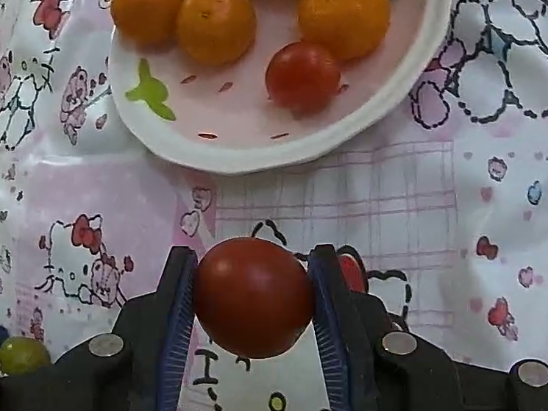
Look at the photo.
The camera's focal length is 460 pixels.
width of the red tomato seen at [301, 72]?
0.033 m
